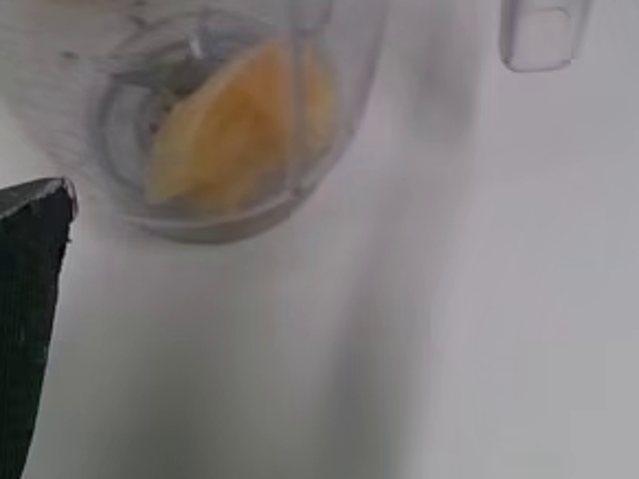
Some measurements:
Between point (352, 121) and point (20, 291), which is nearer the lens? point (20, 291)
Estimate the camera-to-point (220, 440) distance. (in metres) 0.220 m
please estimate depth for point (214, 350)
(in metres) 0.233 m
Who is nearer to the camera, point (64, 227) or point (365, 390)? point (64, 227)
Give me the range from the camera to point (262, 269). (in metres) 0.246 m
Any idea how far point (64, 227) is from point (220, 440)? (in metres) 0.130 m
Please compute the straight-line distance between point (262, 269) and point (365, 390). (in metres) 0.045 m
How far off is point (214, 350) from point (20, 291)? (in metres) 0.151 m
